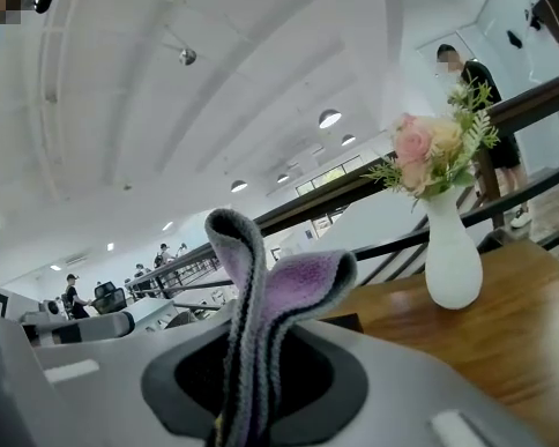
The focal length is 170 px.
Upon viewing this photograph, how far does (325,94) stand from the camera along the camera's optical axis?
414.3 cm

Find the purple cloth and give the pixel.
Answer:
(275, 297)

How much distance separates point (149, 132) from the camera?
3.00 metres

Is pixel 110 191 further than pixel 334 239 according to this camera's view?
Yes

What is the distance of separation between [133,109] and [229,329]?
13.413ft

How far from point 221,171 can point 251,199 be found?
5.028 feet

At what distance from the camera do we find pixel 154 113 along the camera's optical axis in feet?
8.75

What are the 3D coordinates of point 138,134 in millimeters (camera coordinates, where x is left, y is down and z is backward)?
(2984, -1968, -2850)

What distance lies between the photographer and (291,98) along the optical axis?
13.080 ft

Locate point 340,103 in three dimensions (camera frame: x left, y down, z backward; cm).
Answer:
(-173.5, -332.0, -428.5)

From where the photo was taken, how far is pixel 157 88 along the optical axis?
2.23m

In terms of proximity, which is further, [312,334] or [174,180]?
[174,180]

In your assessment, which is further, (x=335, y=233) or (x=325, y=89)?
(x=325, y=89)

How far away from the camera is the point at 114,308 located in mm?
2071

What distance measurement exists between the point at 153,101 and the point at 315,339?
4.05 meters

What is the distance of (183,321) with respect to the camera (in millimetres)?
1082

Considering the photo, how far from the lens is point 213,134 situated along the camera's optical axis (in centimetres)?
417.7

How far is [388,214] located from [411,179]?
180.9cm
